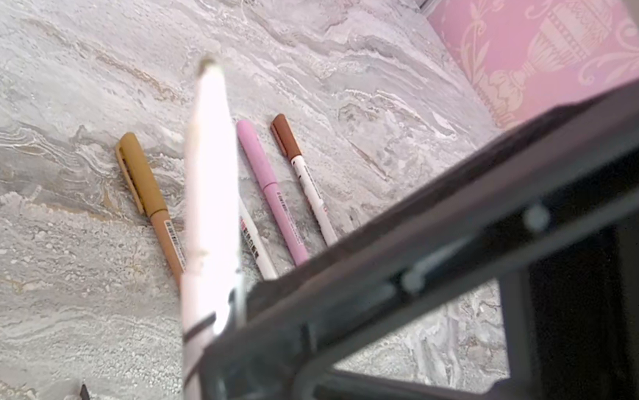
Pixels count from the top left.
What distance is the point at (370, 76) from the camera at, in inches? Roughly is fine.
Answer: The depth is 24 in.
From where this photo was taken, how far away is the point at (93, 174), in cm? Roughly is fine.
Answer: The camera is 29 cm from the point at (93, 174).
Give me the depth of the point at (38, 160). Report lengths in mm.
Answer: Somewhere near 272 mm.
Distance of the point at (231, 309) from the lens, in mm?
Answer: It's roughly 72 mm from the lens.
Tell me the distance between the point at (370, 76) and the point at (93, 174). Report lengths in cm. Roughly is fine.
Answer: Close to 38 cm.
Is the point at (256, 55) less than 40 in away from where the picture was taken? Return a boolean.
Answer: true
